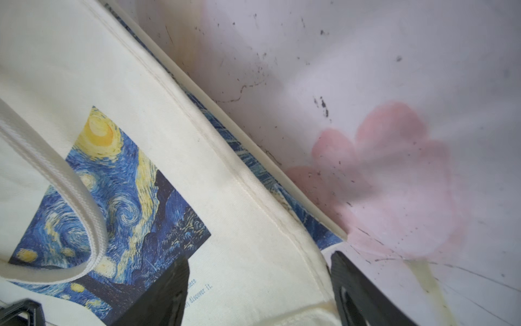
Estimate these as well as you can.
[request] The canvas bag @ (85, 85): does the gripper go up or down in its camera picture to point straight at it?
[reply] Go up to aim at the canvas bag @ (85, 85).
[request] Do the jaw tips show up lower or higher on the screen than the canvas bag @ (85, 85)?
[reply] The jaw tips are lower in the image.
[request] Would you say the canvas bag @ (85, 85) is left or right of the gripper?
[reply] Looks like left.
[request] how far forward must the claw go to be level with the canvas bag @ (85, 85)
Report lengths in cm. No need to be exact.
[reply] 8 cm.
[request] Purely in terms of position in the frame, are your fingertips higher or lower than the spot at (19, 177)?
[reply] The fingertips are lower in the frame.
